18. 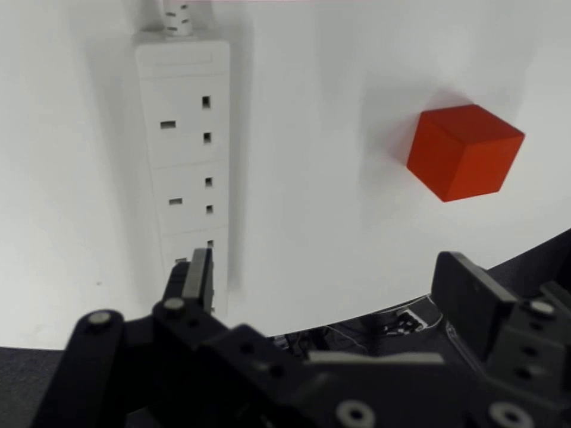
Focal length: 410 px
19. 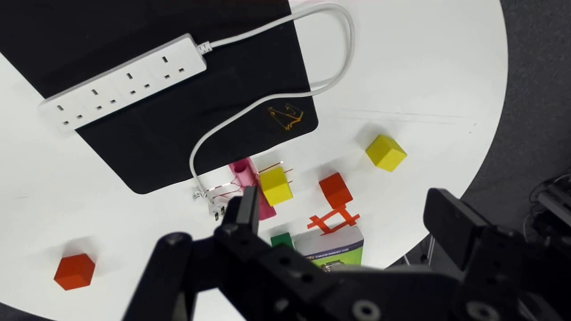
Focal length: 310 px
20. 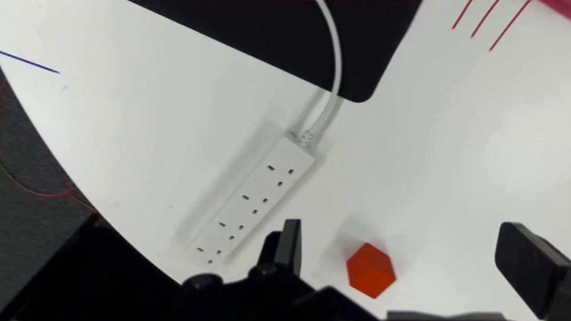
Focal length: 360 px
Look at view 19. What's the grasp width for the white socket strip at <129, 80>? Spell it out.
five centimetres
